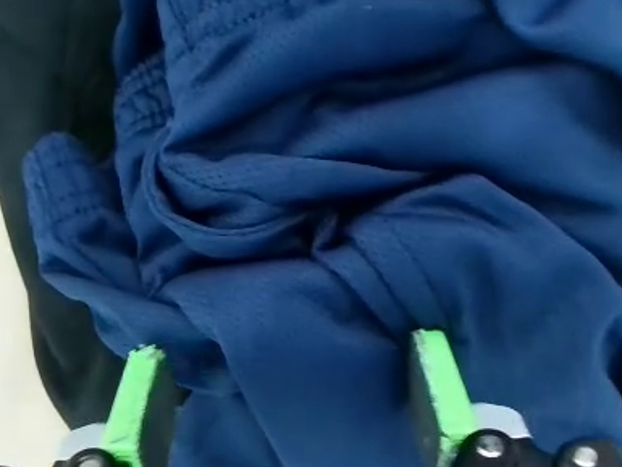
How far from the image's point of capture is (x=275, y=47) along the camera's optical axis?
5.02 inches

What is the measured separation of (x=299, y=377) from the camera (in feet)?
0.425

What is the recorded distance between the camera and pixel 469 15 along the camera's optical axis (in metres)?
0.127

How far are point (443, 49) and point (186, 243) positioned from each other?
75 mm

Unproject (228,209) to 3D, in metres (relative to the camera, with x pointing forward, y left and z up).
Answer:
(0.134, 0.019, 0.006)

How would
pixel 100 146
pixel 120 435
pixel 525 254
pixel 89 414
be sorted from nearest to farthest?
pixel 120 435, pixel 525 254, pixel 100 146, pixel 89 414

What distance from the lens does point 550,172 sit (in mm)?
131

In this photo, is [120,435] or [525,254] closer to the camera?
[120,435]

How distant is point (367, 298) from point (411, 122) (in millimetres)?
41

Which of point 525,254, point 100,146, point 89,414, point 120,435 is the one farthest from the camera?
point 89,414

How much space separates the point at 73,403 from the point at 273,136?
169 millimetres

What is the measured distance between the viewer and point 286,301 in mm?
129

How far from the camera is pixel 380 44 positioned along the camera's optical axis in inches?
5.06

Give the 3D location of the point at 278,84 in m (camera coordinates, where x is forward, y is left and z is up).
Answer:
(0.130, 0.007, 0.033)

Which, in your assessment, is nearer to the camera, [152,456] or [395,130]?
[152,456]

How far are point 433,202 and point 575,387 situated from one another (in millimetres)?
56

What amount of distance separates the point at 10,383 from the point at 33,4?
0.200 metres

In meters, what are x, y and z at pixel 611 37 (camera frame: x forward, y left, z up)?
(0.123, -0.072, 0.047)

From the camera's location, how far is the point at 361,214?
0.434ft

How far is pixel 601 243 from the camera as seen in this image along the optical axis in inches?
5.36

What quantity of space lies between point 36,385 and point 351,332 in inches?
8.52

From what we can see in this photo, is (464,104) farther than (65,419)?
No

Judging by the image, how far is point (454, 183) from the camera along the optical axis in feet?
0.420
